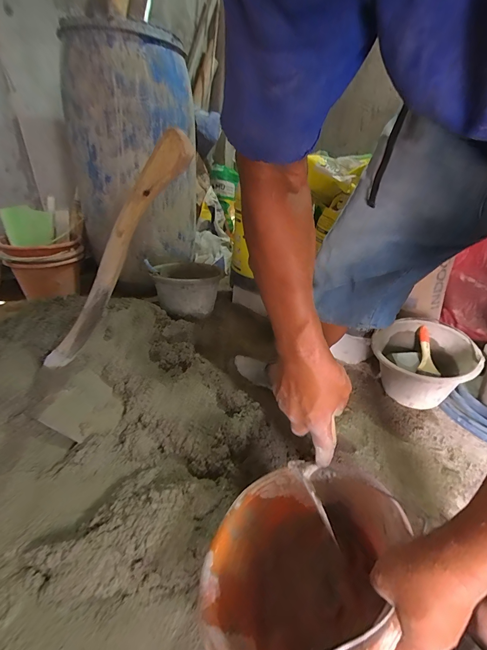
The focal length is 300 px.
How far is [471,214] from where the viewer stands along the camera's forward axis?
38.3cm

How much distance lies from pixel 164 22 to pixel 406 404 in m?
2.23

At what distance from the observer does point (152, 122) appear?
109.1 cm

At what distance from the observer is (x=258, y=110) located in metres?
0.25

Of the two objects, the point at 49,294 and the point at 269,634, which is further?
the point at 49,294

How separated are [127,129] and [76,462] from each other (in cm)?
107.5

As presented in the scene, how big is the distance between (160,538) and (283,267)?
1.513 ft

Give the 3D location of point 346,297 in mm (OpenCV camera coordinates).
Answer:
(202, -54, 593)

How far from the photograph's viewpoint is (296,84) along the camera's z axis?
8.93 inches

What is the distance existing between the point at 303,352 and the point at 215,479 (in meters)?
0.42

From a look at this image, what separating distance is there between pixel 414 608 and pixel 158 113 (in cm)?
137.7

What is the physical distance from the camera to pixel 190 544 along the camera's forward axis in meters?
0.48

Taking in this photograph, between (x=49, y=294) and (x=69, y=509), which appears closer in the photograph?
(x=69, y=509)

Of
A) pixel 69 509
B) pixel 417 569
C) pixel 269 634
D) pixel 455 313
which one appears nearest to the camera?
pixel 417 569

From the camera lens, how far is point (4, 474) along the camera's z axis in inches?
23.23

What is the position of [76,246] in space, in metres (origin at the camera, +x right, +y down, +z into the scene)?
(-0.659, -0.311, 1.197)

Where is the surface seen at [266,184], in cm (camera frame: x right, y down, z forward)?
(2.4, -14.3, 31.0)

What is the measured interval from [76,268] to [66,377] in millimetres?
697

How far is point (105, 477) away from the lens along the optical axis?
61.3 cm

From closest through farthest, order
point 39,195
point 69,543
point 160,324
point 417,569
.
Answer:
1. point 417,569
2. point 69,543
3. point 160,324
4. point 39,195

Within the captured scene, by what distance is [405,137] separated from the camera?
0.42 m

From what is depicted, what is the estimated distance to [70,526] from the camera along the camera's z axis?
0.53 meters

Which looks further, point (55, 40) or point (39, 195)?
point (55, 40)
